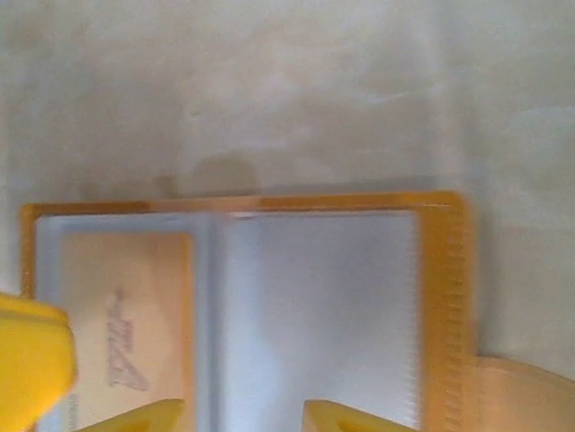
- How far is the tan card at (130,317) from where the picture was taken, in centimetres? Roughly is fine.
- It's about 17 centimetres away.
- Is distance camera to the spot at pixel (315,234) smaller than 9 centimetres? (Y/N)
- N
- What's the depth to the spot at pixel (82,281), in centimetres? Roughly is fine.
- Depth: 18 centimetres.
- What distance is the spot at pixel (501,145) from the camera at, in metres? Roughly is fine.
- The spot at pixel (501,145) sits about 0.13 metres away.
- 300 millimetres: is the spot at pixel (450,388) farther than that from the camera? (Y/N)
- N
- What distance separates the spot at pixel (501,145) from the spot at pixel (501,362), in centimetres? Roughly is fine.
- My estimate is 5 centimetres.
